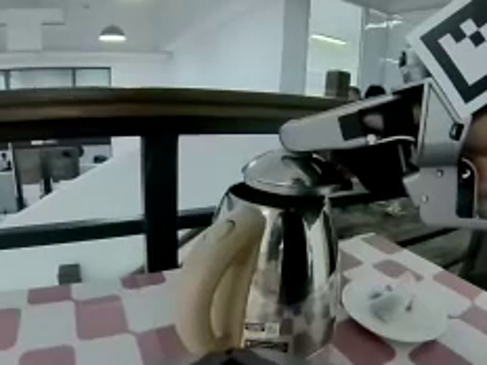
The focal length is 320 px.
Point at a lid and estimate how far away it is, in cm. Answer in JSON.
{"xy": [280, 170], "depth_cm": 27.6}
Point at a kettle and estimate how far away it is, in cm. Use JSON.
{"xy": [255, 284], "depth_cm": 26.7}
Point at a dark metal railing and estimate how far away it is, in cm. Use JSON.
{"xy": [265, 112], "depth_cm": 57.3}
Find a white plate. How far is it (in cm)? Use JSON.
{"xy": [406, 313], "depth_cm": 39.5}
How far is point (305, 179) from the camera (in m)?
0.27
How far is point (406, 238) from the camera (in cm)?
96.0
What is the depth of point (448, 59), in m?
0.16
